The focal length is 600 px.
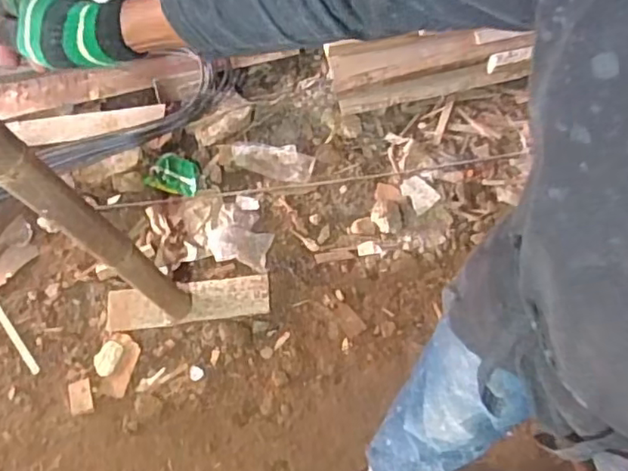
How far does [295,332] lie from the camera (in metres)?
1.413

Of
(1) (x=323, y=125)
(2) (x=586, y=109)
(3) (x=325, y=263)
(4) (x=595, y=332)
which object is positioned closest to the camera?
(2) (x=586, y=109)

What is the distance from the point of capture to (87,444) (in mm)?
1325

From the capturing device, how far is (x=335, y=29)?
0.495 metres

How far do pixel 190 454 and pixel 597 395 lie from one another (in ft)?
3.536

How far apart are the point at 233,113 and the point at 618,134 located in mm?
1451

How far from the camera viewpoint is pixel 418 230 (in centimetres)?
150.0

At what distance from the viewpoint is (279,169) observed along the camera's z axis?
5.254ft

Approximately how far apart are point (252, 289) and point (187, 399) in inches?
11.18

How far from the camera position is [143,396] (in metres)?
1.371

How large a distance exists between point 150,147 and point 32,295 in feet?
1.584

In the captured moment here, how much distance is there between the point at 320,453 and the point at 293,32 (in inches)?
41.01

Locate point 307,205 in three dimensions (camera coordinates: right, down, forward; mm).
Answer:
(-18, -79, 1563)

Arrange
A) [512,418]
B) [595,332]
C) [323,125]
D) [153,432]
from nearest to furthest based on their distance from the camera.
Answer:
[595,332], [512,418], [153,432], [323,125]

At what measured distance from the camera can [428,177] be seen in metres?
1.564

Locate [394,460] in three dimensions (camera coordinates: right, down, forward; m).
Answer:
(0.147, 0.408, 1.113)

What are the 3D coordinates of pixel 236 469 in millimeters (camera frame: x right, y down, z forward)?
(-168, 505, 1325)

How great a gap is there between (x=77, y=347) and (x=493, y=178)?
1.098 metres

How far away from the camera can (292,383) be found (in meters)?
1.364

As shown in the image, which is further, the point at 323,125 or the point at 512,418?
the point at 323,125

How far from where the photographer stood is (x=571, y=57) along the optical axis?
29.2 centimetres

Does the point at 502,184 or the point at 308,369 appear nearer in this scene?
the point at 308,369

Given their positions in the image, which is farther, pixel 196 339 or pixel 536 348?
pixel 196 339
